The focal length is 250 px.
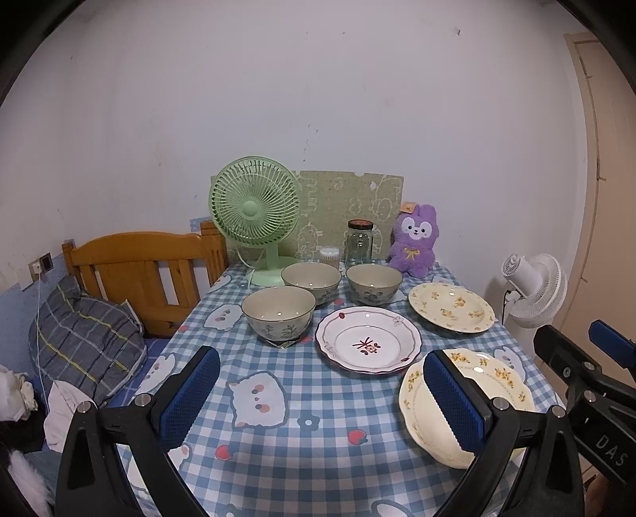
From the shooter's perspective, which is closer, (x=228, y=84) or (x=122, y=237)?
(x=228, y=84)

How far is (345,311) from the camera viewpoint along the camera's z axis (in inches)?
18.15

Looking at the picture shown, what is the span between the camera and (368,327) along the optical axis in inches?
17.76

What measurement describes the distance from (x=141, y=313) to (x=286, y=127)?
92.6 cm

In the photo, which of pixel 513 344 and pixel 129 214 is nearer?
pixel 513 344

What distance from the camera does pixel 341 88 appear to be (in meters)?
0.555

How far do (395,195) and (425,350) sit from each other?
0.494 m

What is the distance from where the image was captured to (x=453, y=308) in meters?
0.508

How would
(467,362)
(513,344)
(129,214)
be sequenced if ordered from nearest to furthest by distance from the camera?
(467,362) → (513,344) → (129,214)

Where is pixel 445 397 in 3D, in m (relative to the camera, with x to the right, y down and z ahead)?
(0.052, 0.049, 0.083)

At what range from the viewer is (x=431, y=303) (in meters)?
0.523

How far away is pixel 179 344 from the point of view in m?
0.391

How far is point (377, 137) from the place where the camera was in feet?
2.044

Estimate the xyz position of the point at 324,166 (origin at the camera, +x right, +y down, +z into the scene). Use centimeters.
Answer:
(1.0, -32.8, 66.2)

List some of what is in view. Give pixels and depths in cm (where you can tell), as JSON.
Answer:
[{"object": "cotton swab tub", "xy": [330, 258]}, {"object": "red motif", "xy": [367, 343], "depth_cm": 41.0}, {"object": "purple plush", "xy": [414, 240], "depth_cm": 65.0}, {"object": "glass jar", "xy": [360, 243]}, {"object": "scalloped yellow-flowered plate", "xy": [433, 419], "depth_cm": 25.6}, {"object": "green desk fan", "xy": [254, 214], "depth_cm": 49.6}]

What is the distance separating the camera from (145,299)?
81.2 centimetres

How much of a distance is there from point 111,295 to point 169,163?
65.6 centimetres

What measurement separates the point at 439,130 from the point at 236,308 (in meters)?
0.780
